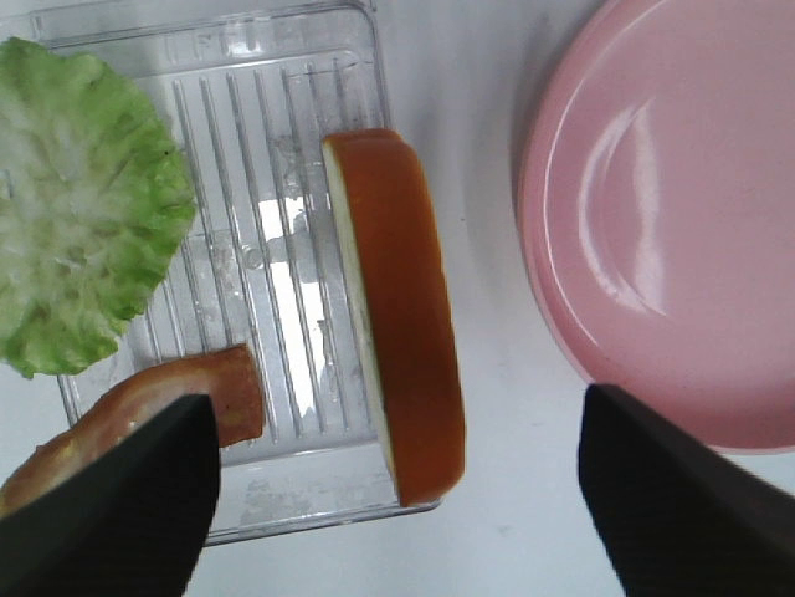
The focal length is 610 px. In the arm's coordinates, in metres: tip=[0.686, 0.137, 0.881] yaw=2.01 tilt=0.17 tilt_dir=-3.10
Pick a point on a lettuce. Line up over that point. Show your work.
Lettuce: at (97, 208)
Going straight down, the gripper lands at: (389, 401)
Offset right in the picture ≈ -0.104 m
Offset up in the picture ≈ 0.028 m
Picture right, in the arm's axes = (cos(yaw), sin(yaw)) = (cos(2.01), sin(2.01)) = (-0.425, 0.905)
Picture up, in the arm's axes = (-sin(yaw), cos(yaw)) = (-0.905, -0.425)
Move = offset right · picture right + offset up · picture up = -0.104 · (-0.425, 0.905) + 0.028 · (-0.905, -0.425) = (0.019, -0.106) m
New position = tip + move = (0.686, 0.137) + (0.019, -0.106) = (0.705, 0.031) m
Distance to move = √(0.019² + (-0.106)²) = 0.108 m
Lined up before moving (within 0.02 m)? 0.108 ≥ 0.02, so no
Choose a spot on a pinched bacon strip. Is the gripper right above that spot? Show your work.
Pinched bacon strip: at (225, 376)
Going straight down, the gripper lands at: (389, 401)
Offset right in the picture ≈ -0.060 m
Offset up in the picture ≈ -0.046 m (measured in the arm's xy plane; from this camera angle, the point appears above the landing spot)
Picture right, in the arm's axes = (cos(yaw), sin(yaw)) = (cos(2.01), sin(2.01)) = (-0.425, 0.905)
Picture up, in the arm's axes = (-sin(yaw), cos(yaw)) = (-0.905, -0.425)
Move = offset right · picture right + offset up · picture up = -0.060 · (-0.425, 0.905) + (-0.046) · (-0.905, -0.425) = (0.067, -0.035) m
New position = tip + move = (0.686, 0.137) + (0.067, -0.035) = (0.753, 0.102) m
Distance to move = √(0.067² + (-0.035)²) = 0.076 m
Lined up (within 0.02 m)? 0.076 ≥ 0.02, so no
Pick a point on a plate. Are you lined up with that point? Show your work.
Plate: at (658, 183)
Going straight down, the gripper lands at: (389, 401)
Offset right in the picture ≈ 0.126 m
Offset up in the picture ≈ 0.042 m
Picture right, in the arm's axes = (cos(yaw), sin(yaw)) = (cos(2.01), sin(2.01)) = (-0.425, 0.905)
Picture up, in the arm's axes = (-sin(yaw), cos(yaw)) = (-0.905, -0.425)
Move = offset right · picture right + offset up · picture up = 0.126 · (-0.425, 0.905) + 0.042 · (-0.905, -0.425) = (-0.092, 0.096) m
New position = tip + move = (0.686, 0.137) + (-0.092, 0.096) = (0.594, 0.233) m
Distance to move = √((-0.092)² + 0.096²) = 0.133 m
Lined up (within 0.02 m)? 0.133 ≥ 0.02, so no
